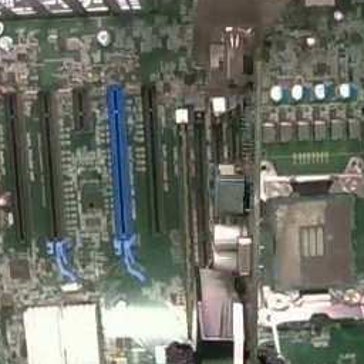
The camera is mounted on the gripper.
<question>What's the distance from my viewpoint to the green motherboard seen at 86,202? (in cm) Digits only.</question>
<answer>34.4</answer>
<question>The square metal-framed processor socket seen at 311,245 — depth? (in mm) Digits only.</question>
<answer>345</answer>
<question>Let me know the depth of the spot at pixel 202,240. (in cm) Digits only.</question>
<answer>34.1</answer>
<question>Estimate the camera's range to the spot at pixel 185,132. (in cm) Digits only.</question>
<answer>33.6</answer>
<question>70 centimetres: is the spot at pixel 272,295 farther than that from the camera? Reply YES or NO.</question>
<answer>NO</answer>
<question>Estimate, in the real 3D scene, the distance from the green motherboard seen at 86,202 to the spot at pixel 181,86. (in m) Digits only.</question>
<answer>0.091</answer>
